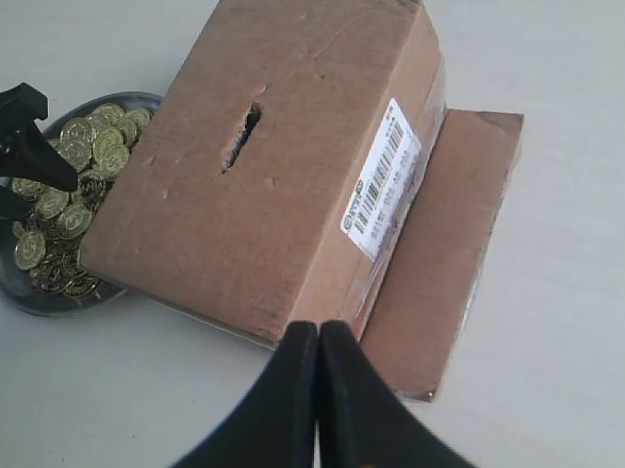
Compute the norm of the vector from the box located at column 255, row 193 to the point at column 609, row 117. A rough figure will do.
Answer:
It's about 23 cm.
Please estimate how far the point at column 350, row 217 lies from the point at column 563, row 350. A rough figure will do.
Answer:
Around 14 cm, point to point.
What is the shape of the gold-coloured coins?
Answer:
Round
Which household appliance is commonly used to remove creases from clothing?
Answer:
An iron
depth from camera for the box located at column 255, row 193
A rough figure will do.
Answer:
Approximately 26 cm.
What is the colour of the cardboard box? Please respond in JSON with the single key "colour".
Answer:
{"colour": "brown"}
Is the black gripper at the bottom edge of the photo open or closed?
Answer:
Closed
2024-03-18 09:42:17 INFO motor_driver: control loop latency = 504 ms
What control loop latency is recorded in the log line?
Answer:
504 ms
